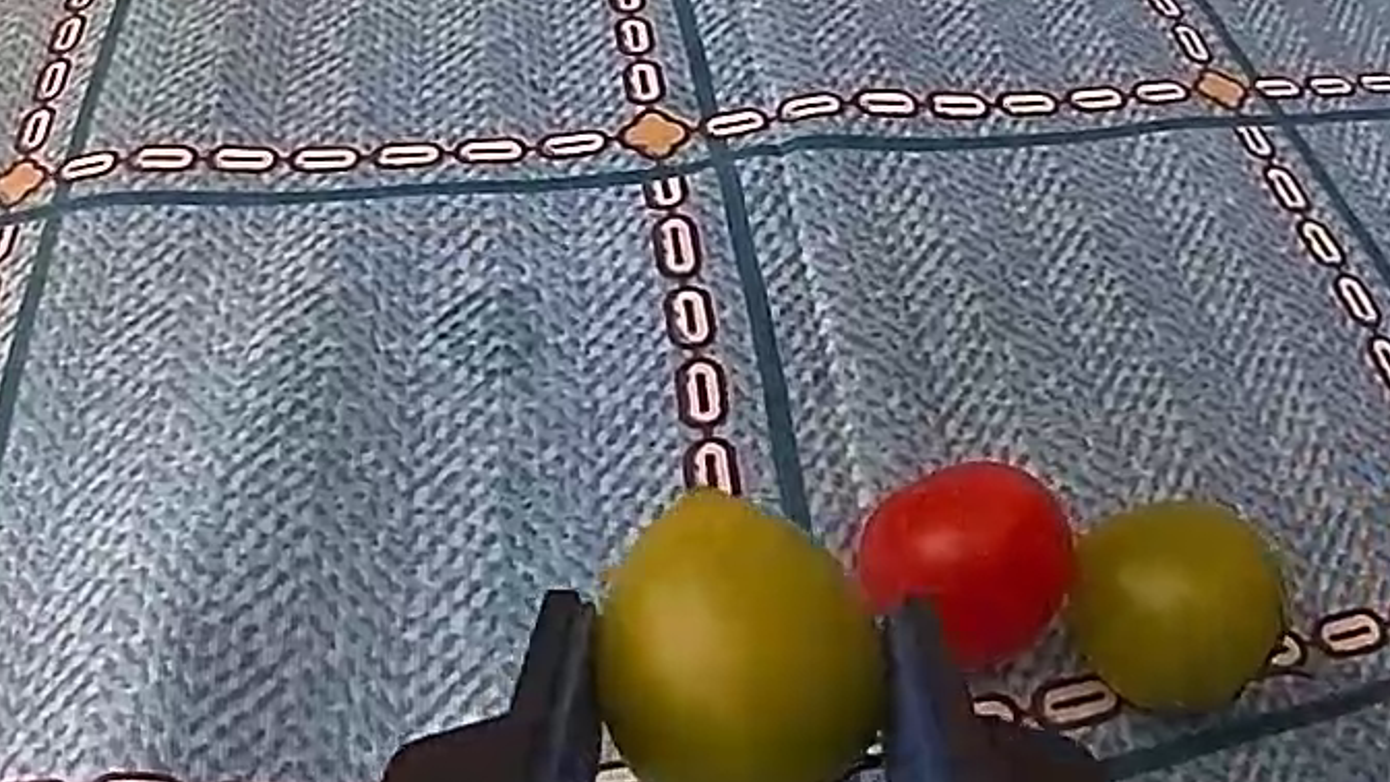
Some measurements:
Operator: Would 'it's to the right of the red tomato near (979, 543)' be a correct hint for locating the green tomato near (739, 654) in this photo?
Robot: no
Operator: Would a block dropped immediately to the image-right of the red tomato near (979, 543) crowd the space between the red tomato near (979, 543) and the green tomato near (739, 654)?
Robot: no
